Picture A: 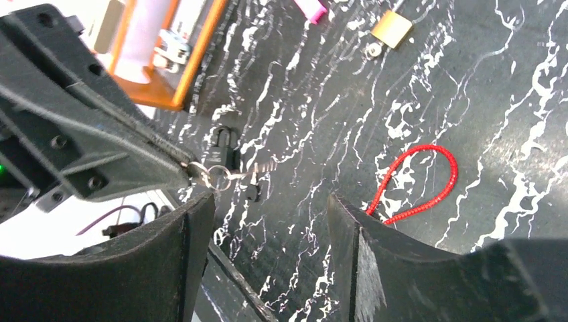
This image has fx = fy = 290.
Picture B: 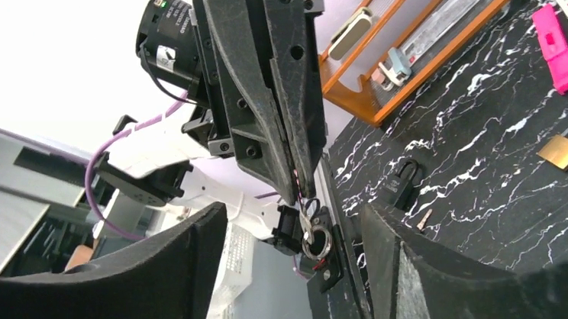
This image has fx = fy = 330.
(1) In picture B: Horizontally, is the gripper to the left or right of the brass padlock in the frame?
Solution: Left
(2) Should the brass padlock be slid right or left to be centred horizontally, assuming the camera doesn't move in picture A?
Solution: Left
